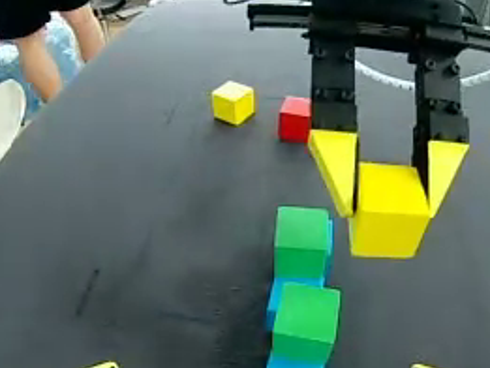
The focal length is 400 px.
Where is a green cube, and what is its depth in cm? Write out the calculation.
Location: (308, 312)
Opposite edges: (301, 362), (311, 285)
Size in pixels = sqrt((311 - 301)**2 + (362 - 285)**2) = 78 px
Actual size ~ 4.1 cm
Depth = focal length * actual size / size in pixels = 400 * 4.1 / 78 = 21.0 cm
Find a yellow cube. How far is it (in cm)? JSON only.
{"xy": [391, 218], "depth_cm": 16.1}
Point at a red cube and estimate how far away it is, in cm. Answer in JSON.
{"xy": [295, 109], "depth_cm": 35.3}
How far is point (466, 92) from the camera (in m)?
0.44
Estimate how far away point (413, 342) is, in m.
0.24
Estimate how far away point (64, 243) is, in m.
0.29
